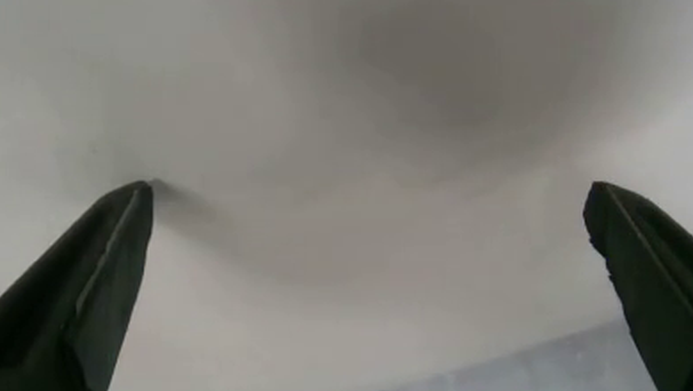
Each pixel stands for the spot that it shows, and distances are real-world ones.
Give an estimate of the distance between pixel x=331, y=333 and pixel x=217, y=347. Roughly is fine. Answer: 5 cm
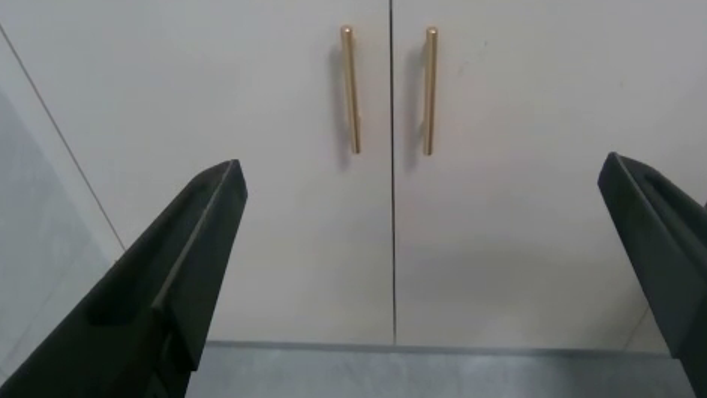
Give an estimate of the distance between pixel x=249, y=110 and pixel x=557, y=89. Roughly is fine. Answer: 33 cm
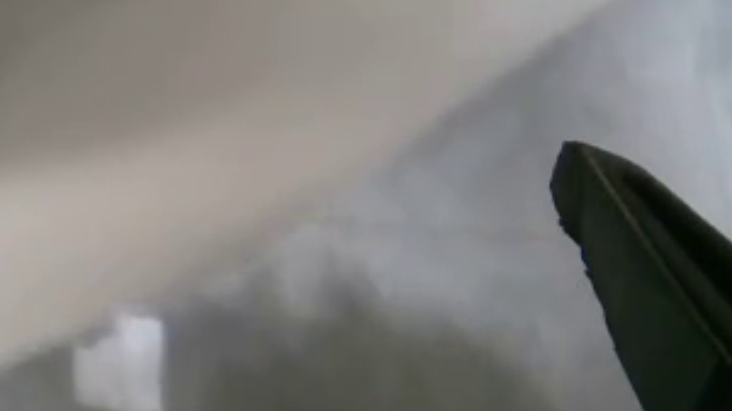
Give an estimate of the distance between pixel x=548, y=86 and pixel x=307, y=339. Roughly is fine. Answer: 30 cm
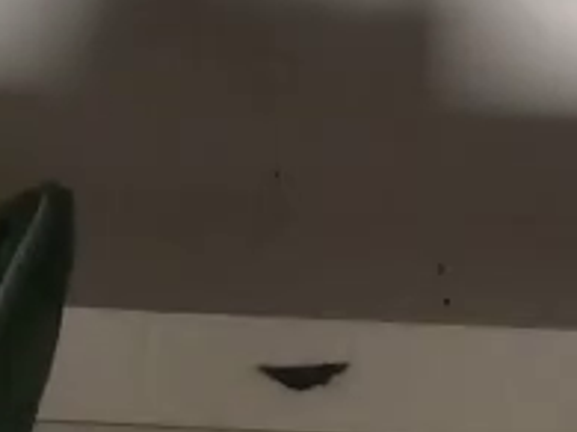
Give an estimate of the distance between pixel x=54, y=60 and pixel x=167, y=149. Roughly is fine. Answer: 4 cm
